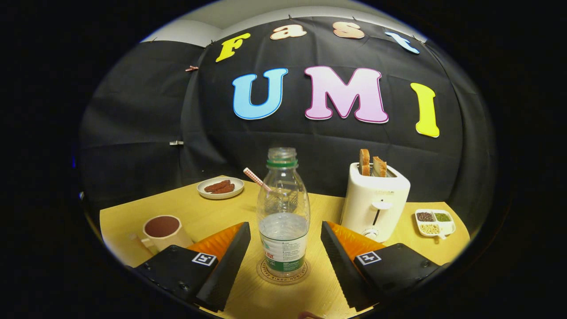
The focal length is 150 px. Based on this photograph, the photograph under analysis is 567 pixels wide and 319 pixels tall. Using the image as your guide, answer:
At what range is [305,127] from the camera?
0.565m

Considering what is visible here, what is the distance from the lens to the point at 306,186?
61.7 cm

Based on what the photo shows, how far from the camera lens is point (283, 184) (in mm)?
129

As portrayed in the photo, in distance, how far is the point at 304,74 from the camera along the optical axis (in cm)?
51.6

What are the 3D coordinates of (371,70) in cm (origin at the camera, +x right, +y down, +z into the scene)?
(35.7, -46.2, 40.2)

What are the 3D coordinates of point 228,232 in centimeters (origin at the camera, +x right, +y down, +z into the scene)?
(-5.4, 7.1, 11.2)

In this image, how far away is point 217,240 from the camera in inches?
3.73

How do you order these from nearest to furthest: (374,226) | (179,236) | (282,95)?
(179,236) < (374,226) < (282,95)

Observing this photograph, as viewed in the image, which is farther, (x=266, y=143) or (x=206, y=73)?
(x=206, y=73)

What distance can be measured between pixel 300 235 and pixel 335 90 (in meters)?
0.581

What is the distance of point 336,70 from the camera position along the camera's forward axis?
463 mm

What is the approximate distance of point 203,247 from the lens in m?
0.082

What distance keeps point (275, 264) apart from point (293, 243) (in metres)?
0.054

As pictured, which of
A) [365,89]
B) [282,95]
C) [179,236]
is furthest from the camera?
[282,95]

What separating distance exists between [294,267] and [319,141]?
0.502m

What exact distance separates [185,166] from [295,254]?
3.604ft

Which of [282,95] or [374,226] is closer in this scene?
[374,226]

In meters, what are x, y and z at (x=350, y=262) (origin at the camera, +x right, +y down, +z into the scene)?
(0.041, 0.073, 0.067)

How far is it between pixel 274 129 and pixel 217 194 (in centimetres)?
38.9

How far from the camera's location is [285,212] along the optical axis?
0.413 ft

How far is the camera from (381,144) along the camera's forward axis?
46.6 centimetres

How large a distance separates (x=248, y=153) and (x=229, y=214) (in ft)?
1.354

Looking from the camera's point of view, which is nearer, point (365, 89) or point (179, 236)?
point (179, 236)
